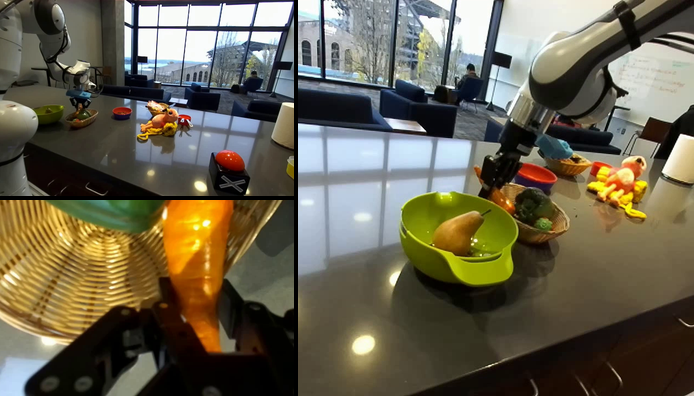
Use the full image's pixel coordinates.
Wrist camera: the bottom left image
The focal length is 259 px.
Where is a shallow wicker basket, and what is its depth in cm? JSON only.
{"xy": [38, 293], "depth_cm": 16.8}
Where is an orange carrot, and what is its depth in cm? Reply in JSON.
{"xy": [198, 240], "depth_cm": 13.6}
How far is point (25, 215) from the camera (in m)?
0.16
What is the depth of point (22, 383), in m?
0.27
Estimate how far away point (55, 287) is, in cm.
17.6
